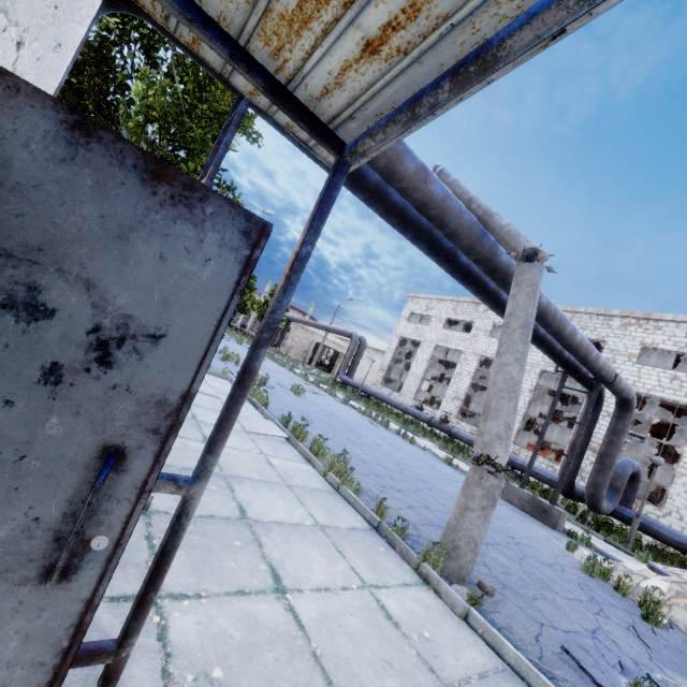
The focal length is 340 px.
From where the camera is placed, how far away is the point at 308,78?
157 centimetres

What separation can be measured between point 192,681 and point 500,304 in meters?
8.69

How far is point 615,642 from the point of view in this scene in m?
4.61

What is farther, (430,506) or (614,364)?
(614,364)

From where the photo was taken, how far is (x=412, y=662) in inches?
107

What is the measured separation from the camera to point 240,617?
8.00ft

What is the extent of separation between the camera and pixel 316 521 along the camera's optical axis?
4.34 m

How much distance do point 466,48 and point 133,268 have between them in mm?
1404

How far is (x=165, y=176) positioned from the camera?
1.06m

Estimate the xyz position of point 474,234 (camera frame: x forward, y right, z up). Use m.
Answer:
(6.12, 2.34, 1.94)

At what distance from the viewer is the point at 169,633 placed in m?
2.10

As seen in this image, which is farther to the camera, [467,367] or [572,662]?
[467,367]

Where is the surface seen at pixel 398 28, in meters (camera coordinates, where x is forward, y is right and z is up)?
(1.27, 0.20, 1.16)

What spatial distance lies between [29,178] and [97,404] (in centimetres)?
65

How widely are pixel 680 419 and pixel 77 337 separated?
41.7 metres

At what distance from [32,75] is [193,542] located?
3.51 metres

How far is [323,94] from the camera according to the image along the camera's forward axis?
162cm

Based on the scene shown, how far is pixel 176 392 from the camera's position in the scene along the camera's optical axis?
114 centimetres

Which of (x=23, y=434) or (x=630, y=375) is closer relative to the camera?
(x=23, y=434)

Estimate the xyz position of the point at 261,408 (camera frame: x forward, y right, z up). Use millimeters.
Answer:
(8844, -2114, -1672)

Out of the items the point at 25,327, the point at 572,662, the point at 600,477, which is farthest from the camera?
the point at 600,477

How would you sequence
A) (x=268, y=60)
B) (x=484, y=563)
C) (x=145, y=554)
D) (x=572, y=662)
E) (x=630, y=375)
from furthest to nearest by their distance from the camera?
(x=630, y=375), (x=484, y=563), (x=572, y=662), (x=145, y=554), (x=268, y=60)

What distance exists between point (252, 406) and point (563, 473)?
9.71 meters
